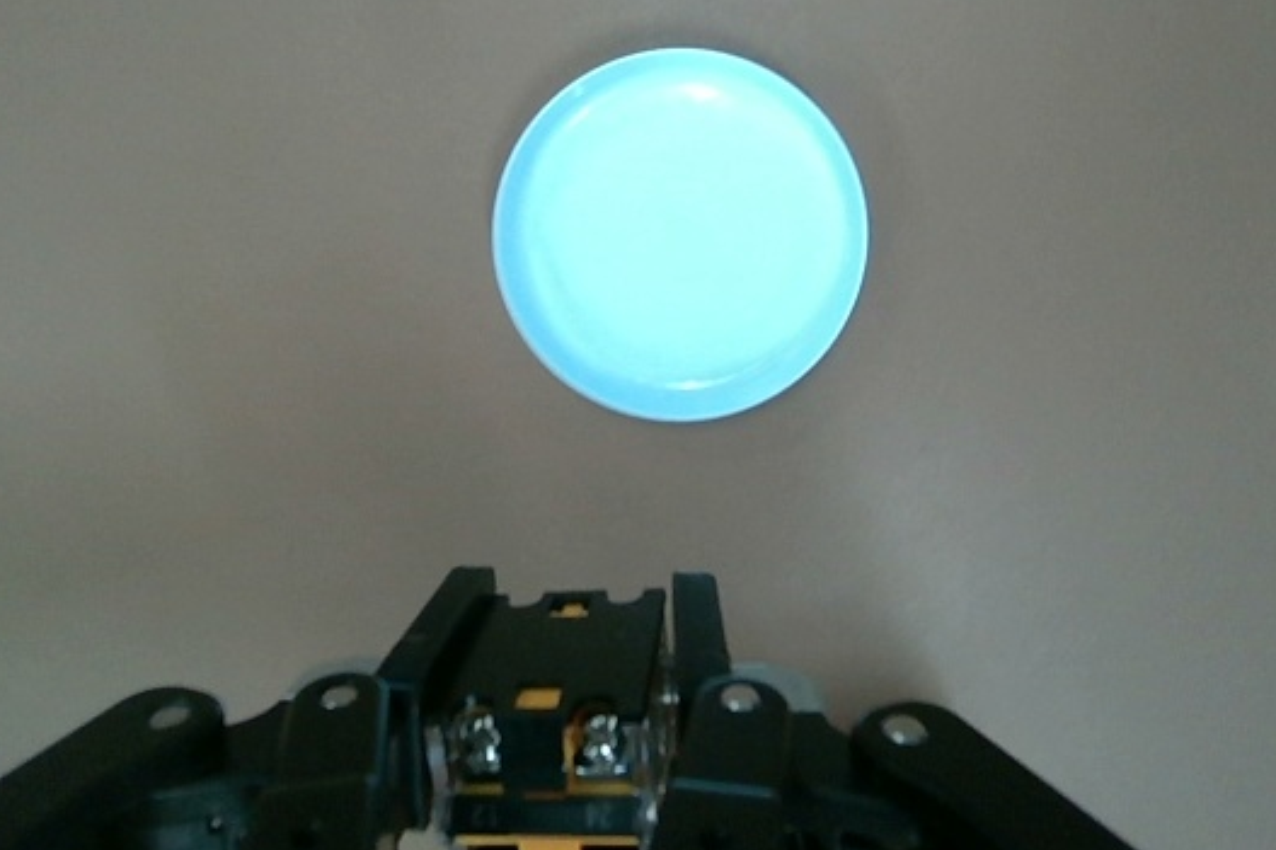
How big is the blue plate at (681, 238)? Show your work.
Real size ≈ 18.7 cm
Opposite edges: (492, 234), (868, 234)
Size in pixels = 868 − 492 = 376 px
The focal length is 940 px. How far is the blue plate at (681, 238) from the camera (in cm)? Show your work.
Distance from the camera = focal length × real size ÷ size in pixels = 940 × 18.7 ÷ 376 = 46.8 cm
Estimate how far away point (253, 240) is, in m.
0.501
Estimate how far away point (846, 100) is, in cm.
46.9
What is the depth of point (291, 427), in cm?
51.8
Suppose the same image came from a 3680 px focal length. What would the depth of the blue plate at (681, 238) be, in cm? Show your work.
Distance from the camera = focal length × real size ÷ size in pixels = 3680 × 18.7 ÷ 376 = 183.0 cm
